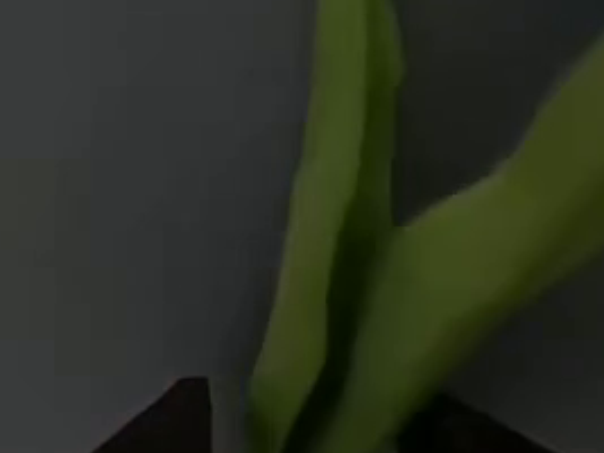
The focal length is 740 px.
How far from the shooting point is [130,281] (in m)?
0.106

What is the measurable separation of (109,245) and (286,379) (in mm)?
32

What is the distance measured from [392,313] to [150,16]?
49 mm

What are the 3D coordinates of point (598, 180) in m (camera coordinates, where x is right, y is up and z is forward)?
(0.032, 0.005, 0.084)

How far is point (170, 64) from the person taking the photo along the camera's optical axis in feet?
0.314

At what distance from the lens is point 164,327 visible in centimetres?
10.7

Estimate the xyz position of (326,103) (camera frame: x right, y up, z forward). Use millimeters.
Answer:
(3, 15, 91)

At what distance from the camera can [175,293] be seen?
0.105 metres

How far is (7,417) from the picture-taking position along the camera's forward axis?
0.117m

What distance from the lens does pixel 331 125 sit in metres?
0.091

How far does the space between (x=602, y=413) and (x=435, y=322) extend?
0.088ft

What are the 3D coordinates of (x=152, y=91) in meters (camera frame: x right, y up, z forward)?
(-0.020, 0.018, 0.097)

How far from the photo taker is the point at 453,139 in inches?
3.60

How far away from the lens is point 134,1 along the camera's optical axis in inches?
3.71

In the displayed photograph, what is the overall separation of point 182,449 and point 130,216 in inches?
1.49

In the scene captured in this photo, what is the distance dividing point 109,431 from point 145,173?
4.3 centimetres

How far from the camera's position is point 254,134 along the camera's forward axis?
9.6 centimetres
